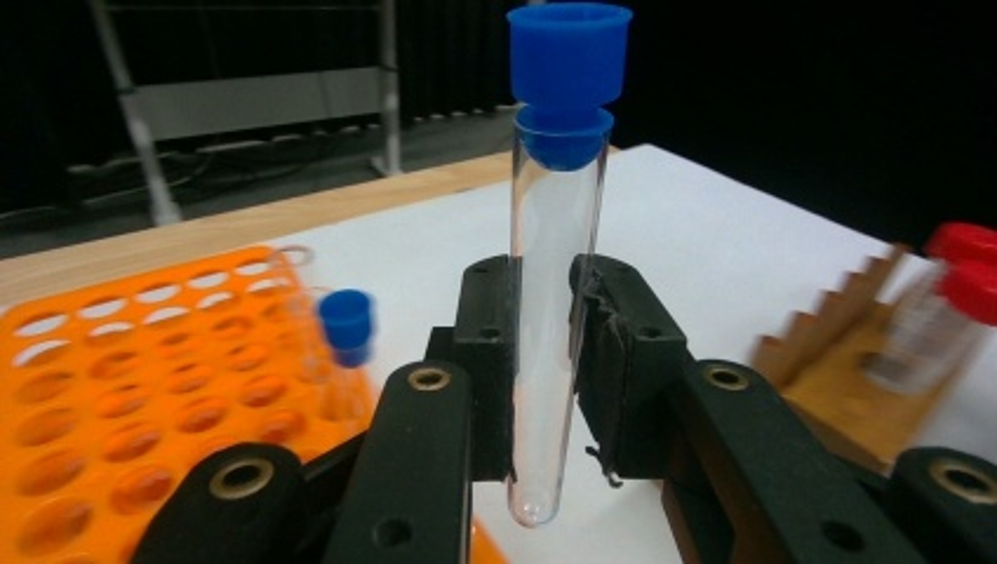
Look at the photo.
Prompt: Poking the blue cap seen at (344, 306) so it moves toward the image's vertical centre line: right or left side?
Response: Left.

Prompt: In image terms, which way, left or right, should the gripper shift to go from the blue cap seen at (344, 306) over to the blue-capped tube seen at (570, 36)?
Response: Right.

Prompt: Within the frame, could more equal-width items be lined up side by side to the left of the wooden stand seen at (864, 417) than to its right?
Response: Yes.

